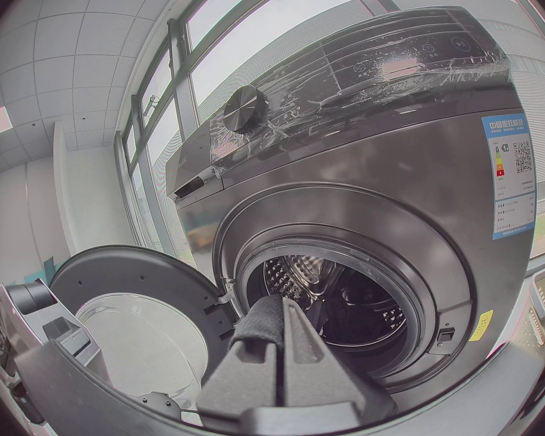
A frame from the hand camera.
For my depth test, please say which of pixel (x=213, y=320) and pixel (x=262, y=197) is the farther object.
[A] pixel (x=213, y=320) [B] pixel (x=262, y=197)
[A] pixel (x=213, y=320)
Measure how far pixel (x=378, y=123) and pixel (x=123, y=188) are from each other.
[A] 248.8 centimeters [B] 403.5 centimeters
[B] 403.5 centimeters
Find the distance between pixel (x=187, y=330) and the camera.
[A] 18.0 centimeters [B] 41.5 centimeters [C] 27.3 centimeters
[C] 27.3 centimeters
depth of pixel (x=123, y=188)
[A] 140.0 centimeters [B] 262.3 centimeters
[B] 262.3 centimeters
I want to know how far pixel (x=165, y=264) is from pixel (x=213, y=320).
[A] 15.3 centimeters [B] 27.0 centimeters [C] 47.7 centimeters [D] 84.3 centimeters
[A] 15.3 centimeters
